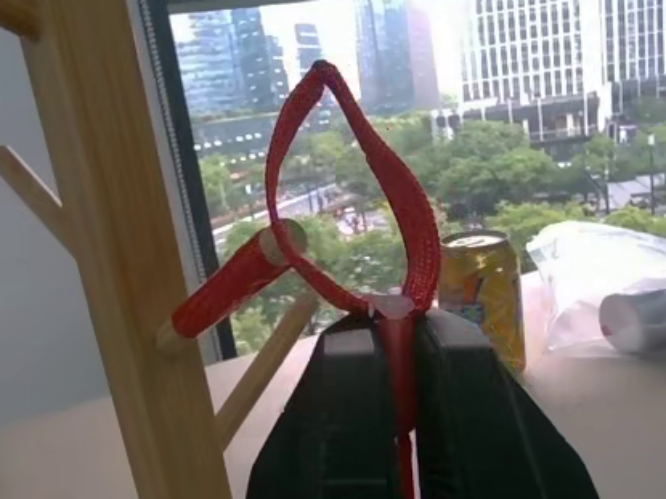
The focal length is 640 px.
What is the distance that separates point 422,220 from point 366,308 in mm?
17

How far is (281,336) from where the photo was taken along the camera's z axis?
0.612ft

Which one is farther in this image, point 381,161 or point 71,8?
point 71,8

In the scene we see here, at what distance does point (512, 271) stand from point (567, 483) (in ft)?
1.352

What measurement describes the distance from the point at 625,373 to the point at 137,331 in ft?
1.415

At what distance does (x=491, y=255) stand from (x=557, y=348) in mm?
136

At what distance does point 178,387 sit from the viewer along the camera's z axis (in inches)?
6.47

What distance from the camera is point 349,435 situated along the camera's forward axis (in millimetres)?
68

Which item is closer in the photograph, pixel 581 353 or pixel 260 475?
pixel 260 475

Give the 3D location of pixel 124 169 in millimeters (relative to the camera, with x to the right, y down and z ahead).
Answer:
(-50, -19, 153)

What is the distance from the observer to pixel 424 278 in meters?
0.099

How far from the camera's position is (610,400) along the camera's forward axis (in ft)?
1.455

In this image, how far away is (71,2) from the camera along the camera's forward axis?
14.4 cm

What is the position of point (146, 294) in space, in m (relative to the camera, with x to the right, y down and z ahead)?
(-0.046, 0.011, 0.157)

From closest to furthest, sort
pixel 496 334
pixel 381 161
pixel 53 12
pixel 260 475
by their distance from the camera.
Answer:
pixel 260 475 < pixel 381 161 < pixel 53 12 < pixel 496 334

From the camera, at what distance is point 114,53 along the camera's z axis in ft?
0.491

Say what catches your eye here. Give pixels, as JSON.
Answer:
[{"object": "clear plastic bag", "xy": [655, 307]}, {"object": "red keychain", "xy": [374, 188]}]

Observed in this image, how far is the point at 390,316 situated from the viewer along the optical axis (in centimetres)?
9.4
